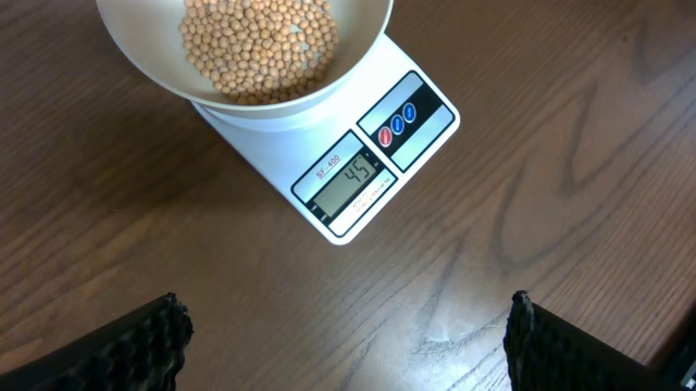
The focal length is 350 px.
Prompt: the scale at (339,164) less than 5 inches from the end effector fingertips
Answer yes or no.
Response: no

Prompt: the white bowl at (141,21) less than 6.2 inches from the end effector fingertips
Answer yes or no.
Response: no

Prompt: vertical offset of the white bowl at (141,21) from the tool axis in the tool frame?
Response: up 2.9 inches

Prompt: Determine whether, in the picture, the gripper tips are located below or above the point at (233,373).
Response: above

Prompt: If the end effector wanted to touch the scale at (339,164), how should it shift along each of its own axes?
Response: left 0.3 inches / down 1.0 inches / forward 7.3 inches

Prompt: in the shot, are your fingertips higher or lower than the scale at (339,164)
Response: lower

